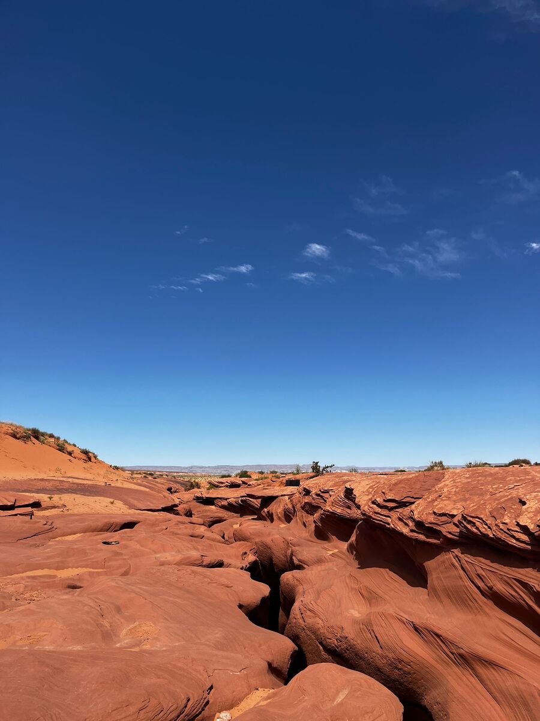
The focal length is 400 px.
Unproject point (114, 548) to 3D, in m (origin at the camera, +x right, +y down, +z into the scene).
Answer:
(-5.09, 6.16, 13.27)

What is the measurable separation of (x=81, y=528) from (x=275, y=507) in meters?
10.6

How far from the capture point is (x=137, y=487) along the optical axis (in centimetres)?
3812

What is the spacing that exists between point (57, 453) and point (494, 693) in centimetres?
4967

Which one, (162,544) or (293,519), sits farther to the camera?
(293,519)

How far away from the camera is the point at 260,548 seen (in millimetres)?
16094

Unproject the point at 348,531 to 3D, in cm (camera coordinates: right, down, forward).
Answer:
(285, 621, 1471)

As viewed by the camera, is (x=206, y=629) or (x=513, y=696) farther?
(x=206, y=629)

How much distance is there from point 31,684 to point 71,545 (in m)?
9.68

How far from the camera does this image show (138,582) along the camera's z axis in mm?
9586

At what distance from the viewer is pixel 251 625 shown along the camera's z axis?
899cm

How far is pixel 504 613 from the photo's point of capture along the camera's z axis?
684 cm

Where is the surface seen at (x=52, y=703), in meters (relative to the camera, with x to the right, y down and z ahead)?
(-2.51, 3.95, 4.66)

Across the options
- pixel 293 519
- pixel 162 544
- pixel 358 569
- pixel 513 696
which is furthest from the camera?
pixel 293 519

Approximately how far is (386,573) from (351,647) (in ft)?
7.54

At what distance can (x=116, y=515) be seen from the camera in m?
19.9

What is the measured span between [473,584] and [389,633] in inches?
73.9

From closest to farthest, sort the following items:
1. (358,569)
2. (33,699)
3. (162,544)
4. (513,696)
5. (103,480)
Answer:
1. (33,699)
2. (513,696)
3. (358,569)
4. (162,544)
5. (103,480)

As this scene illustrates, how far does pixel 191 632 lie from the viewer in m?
7.75

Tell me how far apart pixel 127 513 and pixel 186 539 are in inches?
432

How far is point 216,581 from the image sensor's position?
10.9 m

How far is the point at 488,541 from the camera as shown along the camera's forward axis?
7.07 m

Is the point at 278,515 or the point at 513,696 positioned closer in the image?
the point at 513,696
